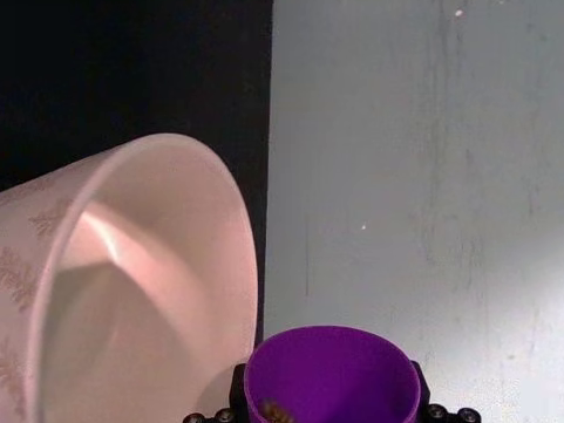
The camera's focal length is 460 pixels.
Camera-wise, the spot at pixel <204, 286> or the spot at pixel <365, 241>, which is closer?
Between the spot at pixel <204, 286> and the spot at pixel <365, 241>, the one that comes first in depth is the spot at pixel <204, 286>.
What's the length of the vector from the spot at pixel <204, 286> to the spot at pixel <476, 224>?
Measured in 3D, the distance from the spot at pixel <204, 286> to the spot at pixel <476, 224> is 0.538 m.
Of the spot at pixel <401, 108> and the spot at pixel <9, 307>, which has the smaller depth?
Of the spot at pixel <401, 108> and the spot at pixel <9, 307>, the lower depth value goes to the spot at pixel <9, 307>.
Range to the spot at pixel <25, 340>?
Relative to the camera, the spot at pixel <25, 340> sits at a depth of 0.108 m.
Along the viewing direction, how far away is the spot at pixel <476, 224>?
The spot at pixel <476, 224> has a depth from the camera of 0.662 m.
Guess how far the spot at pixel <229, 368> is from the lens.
Relative to the camera, the spot at pixel <229, 368> sits at a depth of 0.219 m.
